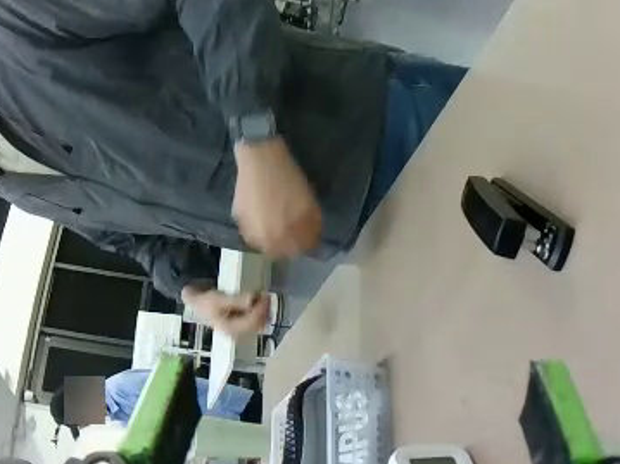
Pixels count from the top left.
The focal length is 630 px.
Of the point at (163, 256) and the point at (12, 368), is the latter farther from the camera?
Yes

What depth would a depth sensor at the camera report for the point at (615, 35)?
About 409 mm

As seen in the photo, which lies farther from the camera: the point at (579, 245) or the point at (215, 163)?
The point at (215, 163)

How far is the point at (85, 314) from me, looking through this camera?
About 4935 mm

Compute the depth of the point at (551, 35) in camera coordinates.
About 506 mm

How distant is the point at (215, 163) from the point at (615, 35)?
About 543 mm

